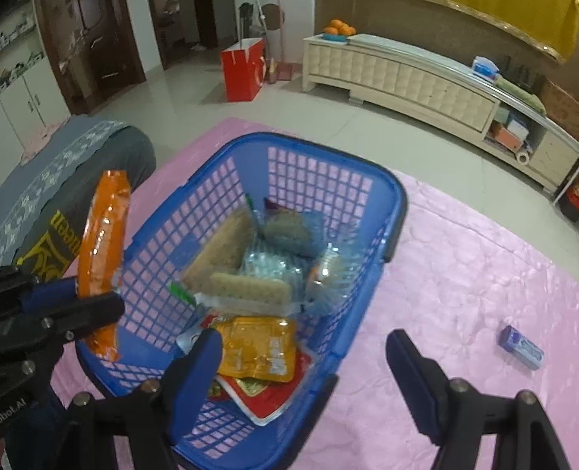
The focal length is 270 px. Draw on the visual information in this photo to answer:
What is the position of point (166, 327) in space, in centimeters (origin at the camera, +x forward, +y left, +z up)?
(23.7, 12.7, -9.1)

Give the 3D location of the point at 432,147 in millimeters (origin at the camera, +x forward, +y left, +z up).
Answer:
(1168, -722, 468)

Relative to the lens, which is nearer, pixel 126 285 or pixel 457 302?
pixel 126 285

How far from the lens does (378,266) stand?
16.4 cm

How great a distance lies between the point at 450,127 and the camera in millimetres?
1191

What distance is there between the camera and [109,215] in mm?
110

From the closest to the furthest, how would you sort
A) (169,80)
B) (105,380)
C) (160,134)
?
(105,380)
(160,134)
(169,80)

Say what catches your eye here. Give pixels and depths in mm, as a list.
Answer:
- yellow packet [257,348]: 220 mm

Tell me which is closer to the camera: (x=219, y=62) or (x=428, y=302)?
(x=428, y=302)

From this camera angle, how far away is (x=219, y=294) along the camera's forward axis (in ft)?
0.804

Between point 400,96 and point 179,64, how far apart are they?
2.406 m

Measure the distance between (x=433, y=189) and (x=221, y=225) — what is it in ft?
1.082

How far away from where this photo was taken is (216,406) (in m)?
0.213

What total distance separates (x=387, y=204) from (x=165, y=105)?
198.6cm

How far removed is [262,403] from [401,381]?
151 mm

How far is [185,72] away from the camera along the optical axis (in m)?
2.090

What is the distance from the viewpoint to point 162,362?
0.755ft

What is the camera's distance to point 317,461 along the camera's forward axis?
0.180 metres
